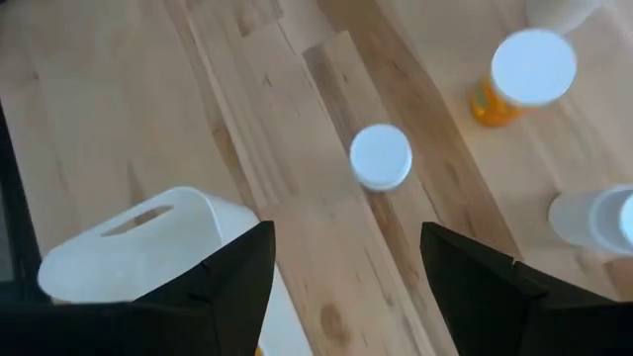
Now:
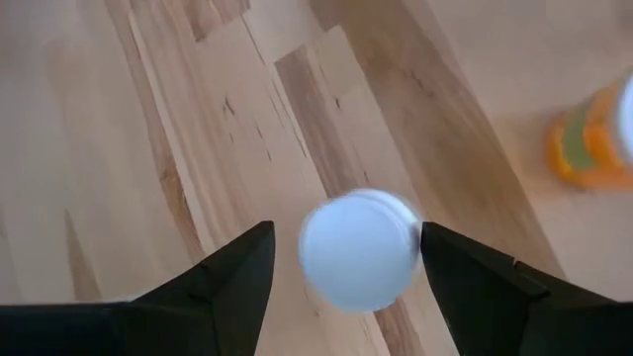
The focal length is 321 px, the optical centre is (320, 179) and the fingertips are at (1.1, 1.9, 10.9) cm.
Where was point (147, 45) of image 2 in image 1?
[202, 38]
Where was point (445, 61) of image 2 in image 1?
[412, 53]
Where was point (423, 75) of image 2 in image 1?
[399, 62]
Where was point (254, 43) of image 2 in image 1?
[286, 39]
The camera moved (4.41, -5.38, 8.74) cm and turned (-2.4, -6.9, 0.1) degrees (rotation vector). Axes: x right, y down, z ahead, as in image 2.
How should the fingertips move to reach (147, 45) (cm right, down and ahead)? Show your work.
Same point in image 1: (202, 38)
Lens distortion: small
Without the rotation = (202, 38) rotated by (2.4, 6.9, -0.1) degrees = (242, 27)
Disparity in x = 242 - 147 = 95 px
Pixels from centre = 242 - 320 = -78 px
Depth = (focal length * move right - pixels from centre * move ahead) / disparity = (321 * 4.41 - (-78) * 8.74) / 95 = (1415.61 - (-681.72)) / 95 = 2097.33 / 95 = 22.1 cm
Right of the camera: about -12.1 cm
Down from the camera: about -9.3 cm
Offset = (right, down, depth) - fingertips = (-12.1, -9.3, 22.1) - (1.1, 1.9, 10.9) = (-13.2, -11.2, 11.2) cm
Is that point where the fingertips would close? no
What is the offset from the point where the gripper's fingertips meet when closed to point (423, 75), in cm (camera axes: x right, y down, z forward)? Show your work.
Same point in image 1: (399, 62)
Lens distortion: small
Without the rotation = (399, 62) rotated by (2.4, 6.9, -0.1) degrees = (443, 41)
Disparity in y = 41 - 75 = -34 px
Pixels from centre = 41 - 179 = -138 px
Depth = (focal length * move down - pixels from centre * move ahead) / disparity = (321 * (-5.38) - (-138) * 8.74) / (-34) = (-1726.98 - (-1206.12)) / (-34) = -520.86 / (-34) = 15.3 cm
Right of the camera = (x - centre x) * depth / focal length = (423 - 320) * 15.3 / 321 = 4.9 cm
Down from the camera = (y - centre y) * depth / focal length = (75 - 179) * 15.3 / 321 = -5.0 cm
Offset = (right, down, depth) - fingertips = (4.9, -5.0, 15.3) - (1.1, 1.9, 10.9) = (3.8, -6.9, 4.4) cm
Is that point where the fingertips would close? no
